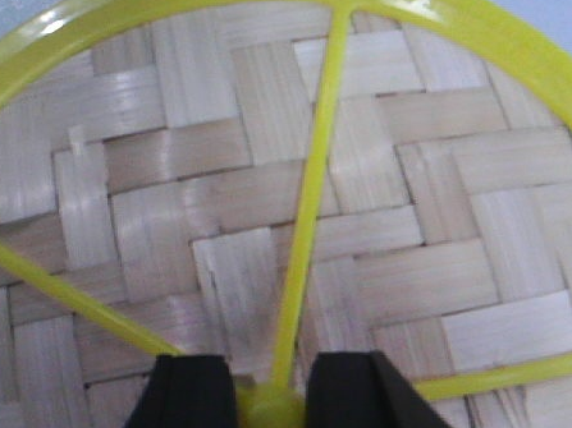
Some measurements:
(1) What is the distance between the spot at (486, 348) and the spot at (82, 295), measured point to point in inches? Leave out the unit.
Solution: 3.5
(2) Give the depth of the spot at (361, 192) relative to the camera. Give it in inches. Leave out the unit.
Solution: 5.7
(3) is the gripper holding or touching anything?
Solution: its dark fingers are at the yellow hub where the spokes meet, but it's not clear if they're gripping it.
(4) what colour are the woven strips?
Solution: pale beige
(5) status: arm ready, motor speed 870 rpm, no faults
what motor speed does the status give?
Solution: the motor speed is 870 rpm.
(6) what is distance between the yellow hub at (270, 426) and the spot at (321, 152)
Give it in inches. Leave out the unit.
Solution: 2.4
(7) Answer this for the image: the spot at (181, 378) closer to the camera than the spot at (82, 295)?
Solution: yes
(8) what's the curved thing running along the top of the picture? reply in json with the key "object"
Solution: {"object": "curved rim of a wheel-like ring"}
